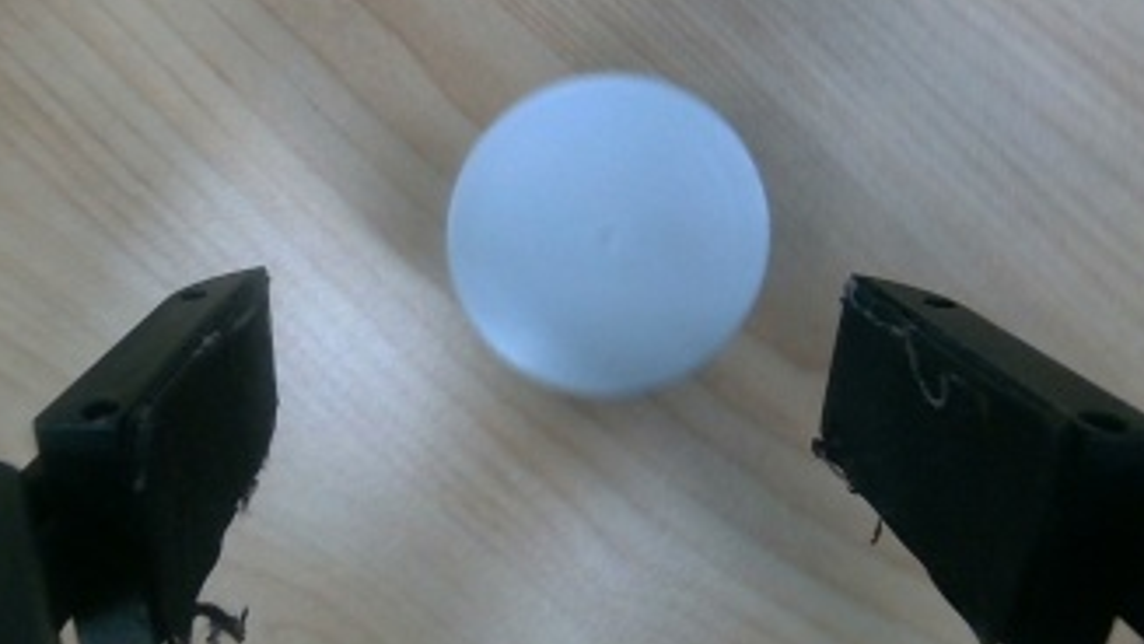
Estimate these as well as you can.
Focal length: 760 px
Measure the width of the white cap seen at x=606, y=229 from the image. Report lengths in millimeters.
40 mm
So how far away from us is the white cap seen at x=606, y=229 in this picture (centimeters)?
9.5 cm
